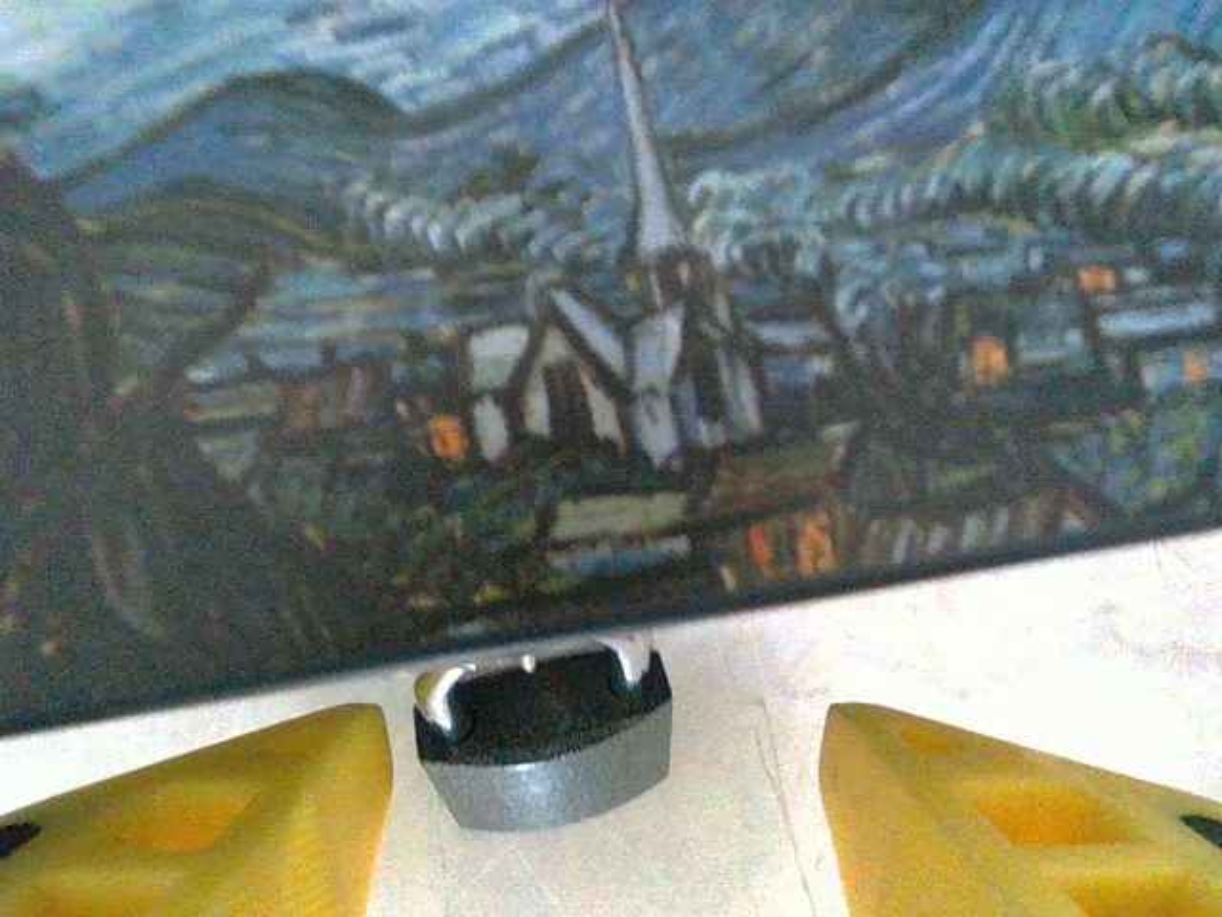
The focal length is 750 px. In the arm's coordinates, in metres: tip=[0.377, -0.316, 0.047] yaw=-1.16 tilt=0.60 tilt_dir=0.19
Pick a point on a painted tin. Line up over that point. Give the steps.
Painted tin: at (611, 344)
Going straight down, the gripper lands at: (606, 744)
Error right in the image ≈ -0.007 m
Error up in the image ≈ 0.036 m
Image right, in the arm's axes = (cos(yaw), sin(yaw)) = (cos(-1.16), sin(-1.16)) = (0.399, -0.917)
Image up, in the arm's axes = (-sin(yaw), cos(yaw)) = (0.917, 0.399)
Move = error right · image right + error up · image up = -0.007 · (0.399, -0.917) + 0.036 · (0.917, 0.399) = (0.030, 0.021) m
Target = tip + move = (0.377, -0.316) + (0.030, 0.021) = (0.407, -0.295) m
Distance to move = √(0.030² + 0.021²) = 0.037 m
Lined up already (within 0.02 m)? 0.037 ≥ 0.02, so no
